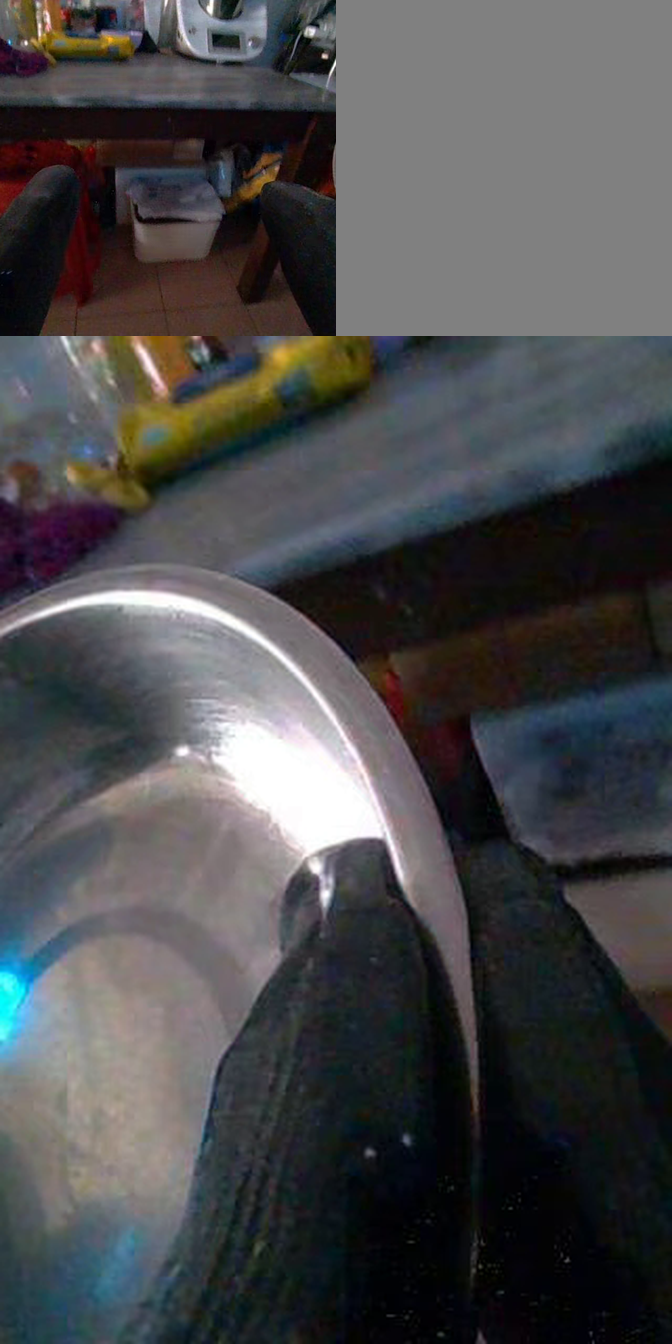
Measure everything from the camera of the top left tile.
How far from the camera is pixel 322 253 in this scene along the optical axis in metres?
0.071

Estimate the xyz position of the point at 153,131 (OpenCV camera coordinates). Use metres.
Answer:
(-0.029, -0.071, 0.550)

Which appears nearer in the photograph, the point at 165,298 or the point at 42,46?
the point at 42,46

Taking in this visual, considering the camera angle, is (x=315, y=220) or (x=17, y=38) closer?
(x=315, y=220)

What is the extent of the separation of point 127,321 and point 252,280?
0.407 metres

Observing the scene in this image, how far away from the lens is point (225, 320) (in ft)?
2.966

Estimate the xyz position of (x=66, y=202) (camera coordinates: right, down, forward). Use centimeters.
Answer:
(-3.1, 1.0, 8.4)

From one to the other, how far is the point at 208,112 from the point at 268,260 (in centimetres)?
52.6

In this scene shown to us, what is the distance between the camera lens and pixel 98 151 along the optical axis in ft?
3.365

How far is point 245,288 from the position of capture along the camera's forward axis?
3.073 feet

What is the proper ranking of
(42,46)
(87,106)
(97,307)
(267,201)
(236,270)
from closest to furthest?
(267,201) < (87,106) < (42,46) < (97,307) < (236,270)

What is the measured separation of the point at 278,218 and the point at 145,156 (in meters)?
0.992

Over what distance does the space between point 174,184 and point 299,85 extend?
0.525 metres

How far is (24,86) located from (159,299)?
30.01 inches

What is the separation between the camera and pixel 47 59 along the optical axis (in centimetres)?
60.7

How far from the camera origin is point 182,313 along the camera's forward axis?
90.5cm

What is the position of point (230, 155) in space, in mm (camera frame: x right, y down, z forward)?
(247, -52, 1154)

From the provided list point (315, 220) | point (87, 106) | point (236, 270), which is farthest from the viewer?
point (236, 270)

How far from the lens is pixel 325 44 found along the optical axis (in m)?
0.971

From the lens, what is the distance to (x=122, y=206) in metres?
1.148

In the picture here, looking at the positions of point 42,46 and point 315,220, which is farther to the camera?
point 42,46

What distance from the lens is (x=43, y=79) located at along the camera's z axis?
542 mm

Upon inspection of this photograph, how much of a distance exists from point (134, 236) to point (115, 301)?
21.4 centimetres
